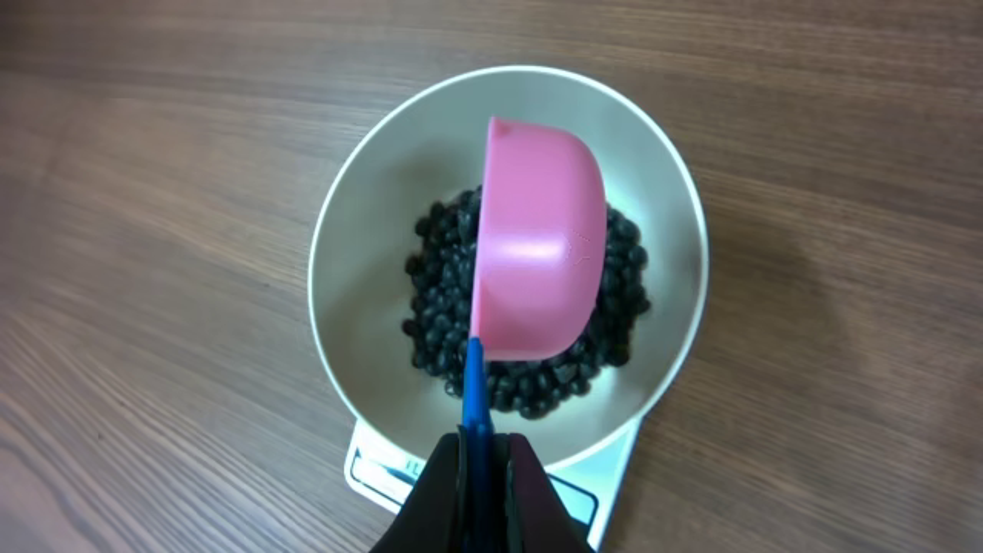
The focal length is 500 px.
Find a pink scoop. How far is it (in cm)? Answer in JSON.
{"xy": [544, 212], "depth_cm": 12.6}
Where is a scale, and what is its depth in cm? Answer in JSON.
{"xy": [384, 470], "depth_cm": 29.1}
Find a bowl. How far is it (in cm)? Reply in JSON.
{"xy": [415, 162], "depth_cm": 25.1}
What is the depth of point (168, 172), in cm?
42.7
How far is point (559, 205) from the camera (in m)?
0.127
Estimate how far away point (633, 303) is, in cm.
23.1
